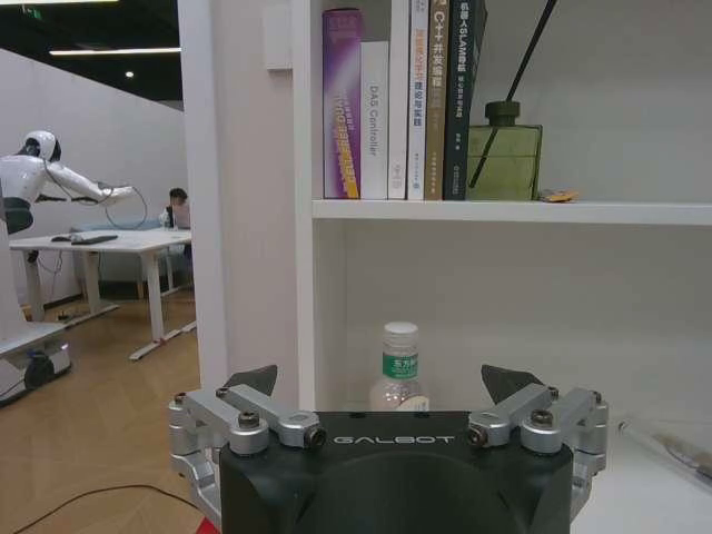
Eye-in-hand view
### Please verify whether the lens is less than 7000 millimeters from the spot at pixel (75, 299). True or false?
True.

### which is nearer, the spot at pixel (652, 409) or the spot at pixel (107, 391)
The spot at pixel (652, 409).

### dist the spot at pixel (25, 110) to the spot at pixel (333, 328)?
4211 millimeters.

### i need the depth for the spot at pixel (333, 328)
599 millimeters.

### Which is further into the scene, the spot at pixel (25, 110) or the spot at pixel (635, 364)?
The spot at pixel (25, 110).

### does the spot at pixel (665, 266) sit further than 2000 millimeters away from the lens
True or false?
False.

